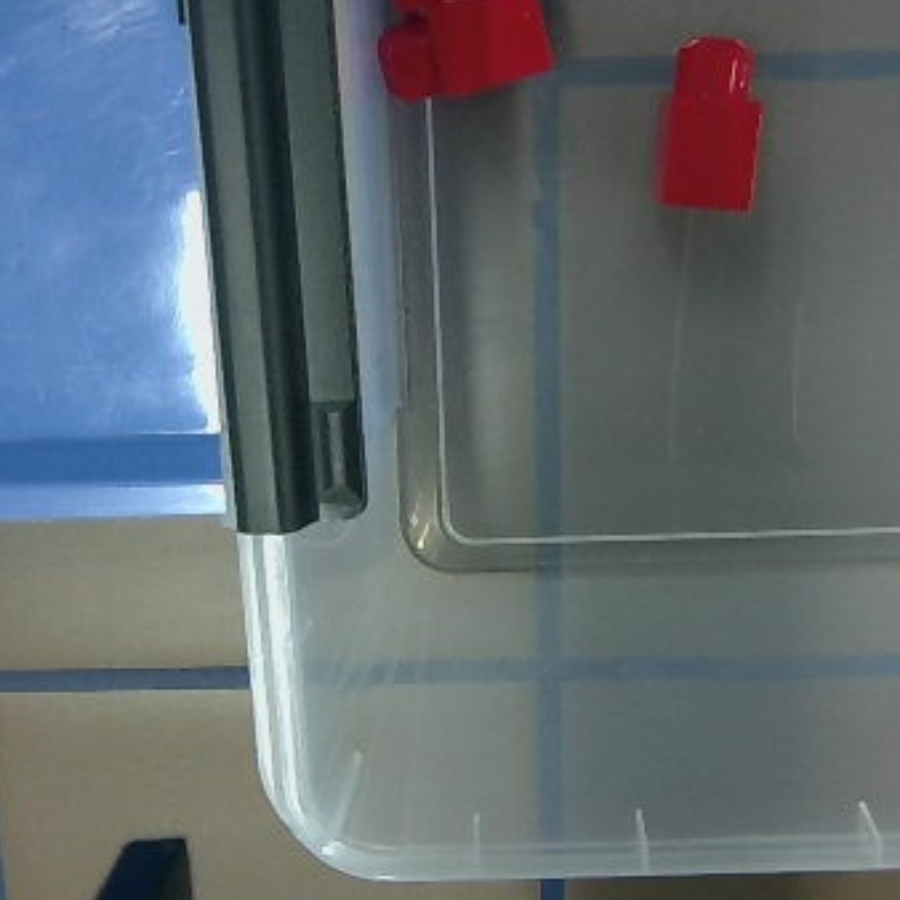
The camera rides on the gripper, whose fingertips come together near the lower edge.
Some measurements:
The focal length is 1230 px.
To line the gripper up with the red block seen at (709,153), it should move seven centimetres to the right and twelve centimetres up.
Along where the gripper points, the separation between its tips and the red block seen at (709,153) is twenty-seven centimetres.
